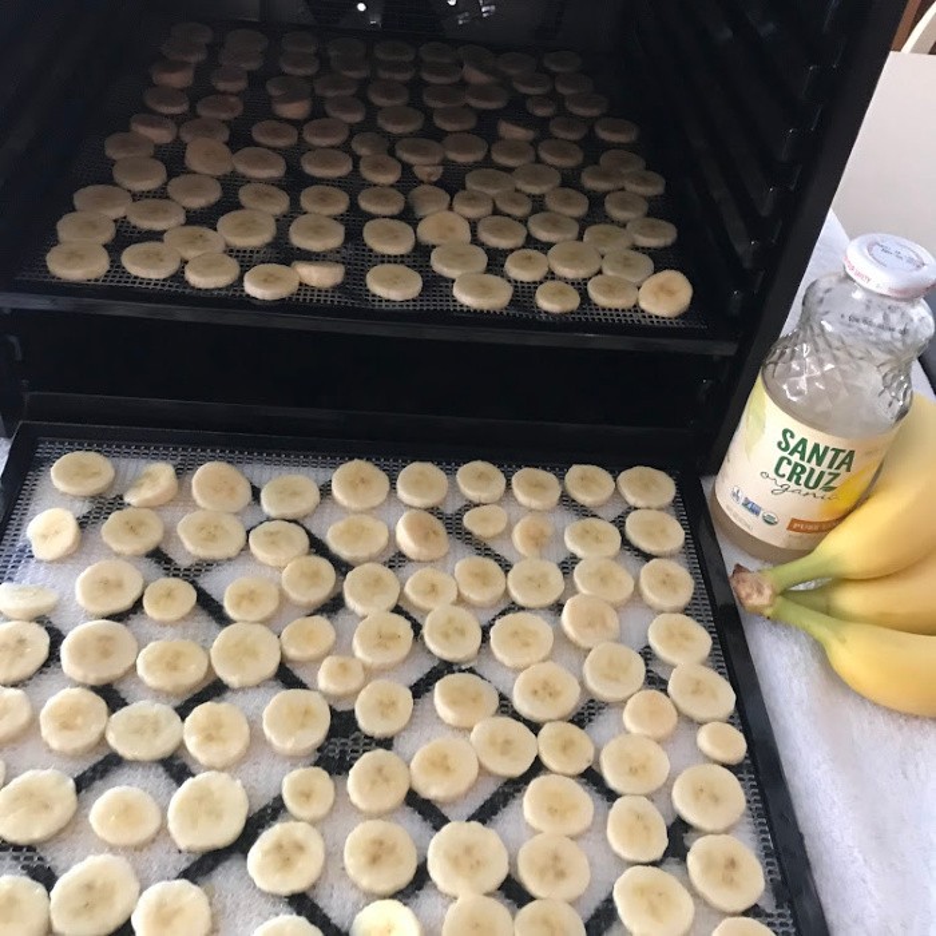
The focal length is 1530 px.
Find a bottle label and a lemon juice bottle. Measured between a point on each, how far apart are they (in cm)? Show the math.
Bottle label: pixel (792, 475), depth ≈ 63.6 cm
Lemon juice bottle: pixel (828, 400), depth ≈ 65.2 cm
Offset across the image ≈ 3.7 cm
Depth offset = 65.2 − 63.6 = 1.6 cm
Straight-line distance = √(offset across the image² + depth offset²) = √(3.7² + 1.6²) = 4.0 cm
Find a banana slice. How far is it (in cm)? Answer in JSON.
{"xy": [725, 873], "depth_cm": 56.7}
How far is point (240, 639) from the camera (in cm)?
61.4
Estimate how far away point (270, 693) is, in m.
0.607
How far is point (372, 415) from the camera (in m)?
0.701
